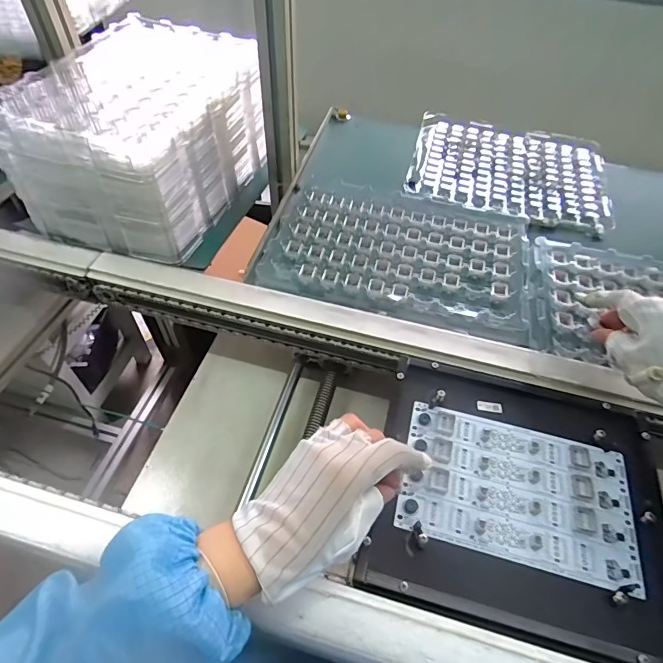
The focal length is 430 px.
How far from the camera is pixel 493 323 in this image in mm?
507

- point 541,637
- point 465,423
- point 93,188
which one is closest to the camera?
point 541,637

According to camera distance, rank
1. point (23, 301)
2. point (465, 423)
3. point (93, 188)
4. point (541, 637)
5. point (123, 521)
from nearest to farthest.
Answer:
point (541, 637) < point (123, 521) < point (465, 423) < point (93, 188) < point (23, 301)

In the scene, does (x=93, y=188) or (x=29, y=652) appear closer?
(x=29, y=652)

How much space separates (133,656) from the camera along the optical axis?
0.764 ft

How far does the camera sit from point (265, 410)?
0.556 m

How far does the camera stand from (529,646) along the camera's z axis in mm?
325

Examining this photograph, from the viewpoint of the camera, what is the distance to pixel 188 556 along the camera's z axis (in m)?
0.256

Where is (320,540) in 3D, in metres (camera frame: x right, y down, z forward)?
(-0.007, 0.133, 0.273)

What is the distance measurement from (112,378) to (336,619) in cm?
113.7

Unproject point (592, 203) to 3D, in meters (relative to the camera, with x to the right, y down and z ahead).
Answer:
(0.396, -0.195, 0.652)

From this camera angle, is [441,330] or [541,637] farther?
[441,330]

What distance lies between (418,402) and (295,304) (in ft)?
0.622

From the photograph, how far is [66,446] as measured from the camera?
1.040 meters

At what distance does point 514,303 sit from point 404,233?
0.173m

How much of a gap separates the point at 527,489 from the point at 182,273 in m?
0.457

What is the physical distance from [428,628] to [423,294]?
346mm

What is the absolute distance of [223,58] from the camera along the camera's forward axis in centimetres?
62.1

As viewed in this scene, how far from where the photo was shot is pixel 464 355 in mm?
487

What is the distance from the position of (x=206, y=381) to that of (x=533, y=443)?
1.317ft

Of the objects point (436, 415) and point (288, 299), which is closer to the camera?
point (436, 415)

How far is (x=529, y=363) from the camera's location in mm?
493

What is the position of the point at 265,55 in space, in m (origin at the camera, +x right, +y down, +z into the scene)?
(-0.085, -0.357, 0.557)
